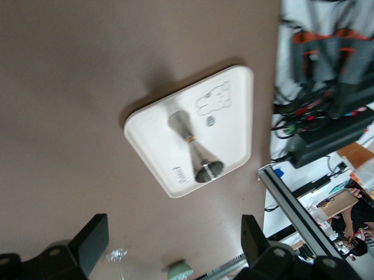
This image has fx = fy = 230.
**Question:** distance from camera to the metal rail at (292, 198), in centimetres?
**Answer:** 61.2 centimetres

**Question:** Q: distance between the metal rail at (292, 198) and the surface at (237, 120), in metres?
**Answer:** 0.317 metres

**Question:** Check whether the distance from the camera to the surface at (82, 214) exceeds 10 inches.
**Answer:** Yes

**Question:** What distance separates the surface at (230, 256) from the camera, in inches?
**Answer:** 60.7 inches

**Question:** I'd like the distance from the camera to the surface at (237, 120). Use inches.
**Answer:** 17.6 inches

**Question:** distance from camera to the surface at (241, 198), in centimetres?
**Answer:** 79.0 centimetres

